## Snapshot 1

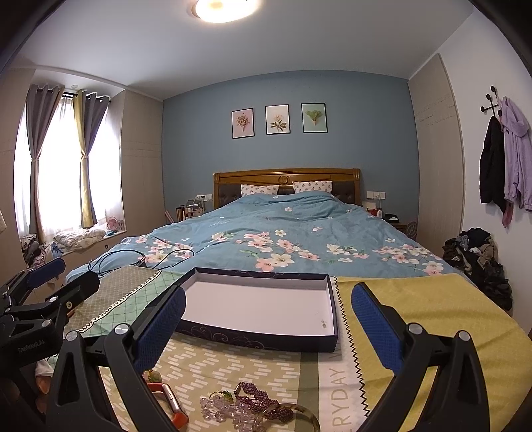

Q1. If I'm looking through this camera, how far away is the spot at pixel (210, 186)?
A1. 2.65 metres

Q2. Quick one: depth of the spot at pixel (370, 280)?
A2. 0.39 metres

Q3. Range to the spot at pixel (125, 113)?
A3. 1.84 metres

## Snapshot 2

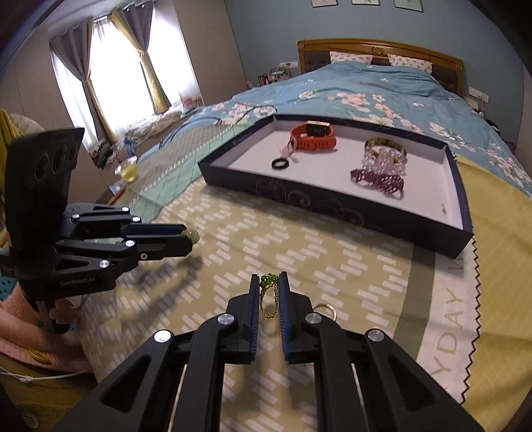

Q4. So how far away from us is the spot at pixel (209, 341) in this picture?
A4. 0.06 metres

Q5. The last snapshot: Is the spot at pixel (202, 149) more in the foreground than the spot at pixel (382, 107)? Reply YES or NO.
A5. YES

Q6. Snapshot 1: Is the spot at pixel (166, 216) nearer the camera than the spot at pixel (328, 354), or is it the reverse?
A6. the spot at pixel (328, 354)

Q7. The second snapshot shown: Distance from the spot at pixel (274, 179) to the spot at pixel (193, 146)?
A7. 0.28 metres

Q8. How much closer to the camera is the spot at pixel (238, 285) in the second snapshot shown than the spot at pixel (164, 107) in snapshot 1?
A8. 2.37 metres

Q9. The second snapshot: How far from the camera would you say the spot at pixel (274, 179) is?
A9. 0.18 metres

